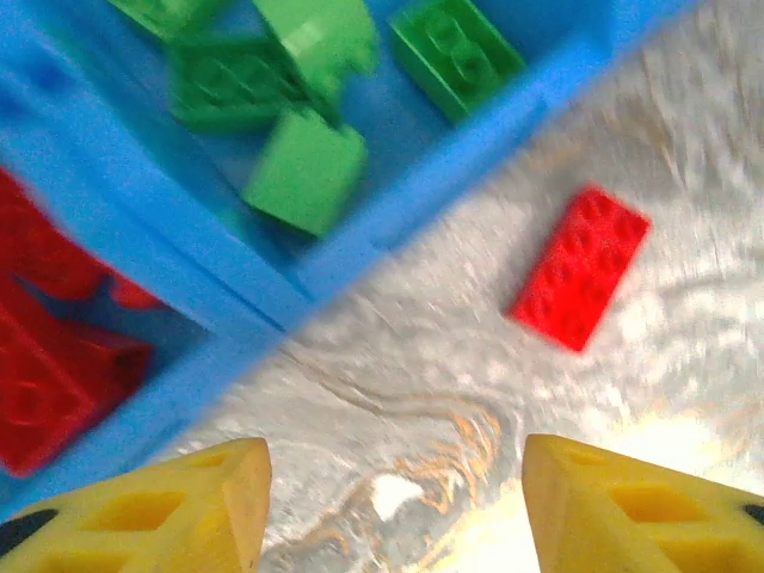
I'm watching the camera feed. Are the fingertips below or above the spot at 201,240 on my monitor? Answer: below
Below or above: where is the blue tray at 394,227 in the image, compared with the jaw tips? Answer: above
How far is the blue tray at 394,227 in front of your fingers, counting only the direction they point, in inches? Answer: 3.0
